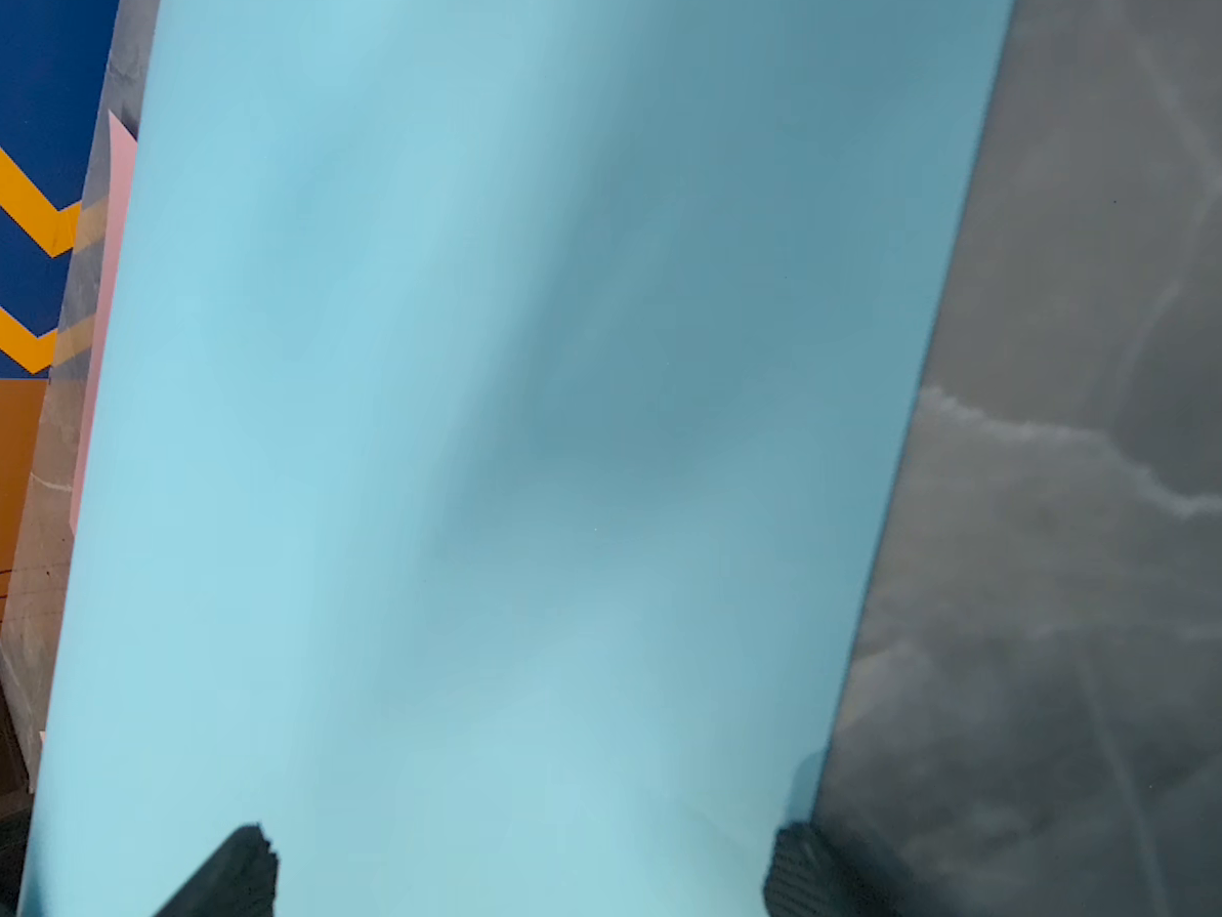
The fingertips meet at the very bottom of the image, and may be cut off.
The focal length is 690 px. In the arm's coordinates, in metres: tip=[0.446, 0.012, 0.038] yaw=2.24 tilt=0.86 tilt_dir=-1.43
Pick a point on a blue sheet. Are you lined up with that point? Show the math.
Blue sheet: pixel (561, 132)
Where the gripper would land if it went straight down: (637, 793)
Error right in the picture ~ -0.017 m
Error up in the picture ~ 0.101 m
Picture right, in the arm's axes = (cos(yaw), sin(yaw)) = (cos(2.24), sin(2.24)) = (-0.620, 0.784)
Picture up, in the arm's axes = (-sin(yaw), cos(yaw)) = (-0.784, -0.620)
Move = error right * picture right + error up * picture up = -0.017 * (-0.620, 0.784) + 0.101 * (-0.784, -0.620) = (-0.069, -0.076) m
New position = tip + move = (0.446, 0.012) + (-0.069, -0.076) = (0.377, -0.064) m
Distance to move = sqrt((-0.069)**2 + (-0.076)**2) = 0.103 m
Lined up (within 0.02 m)? 0.103 >= 0.02, so no
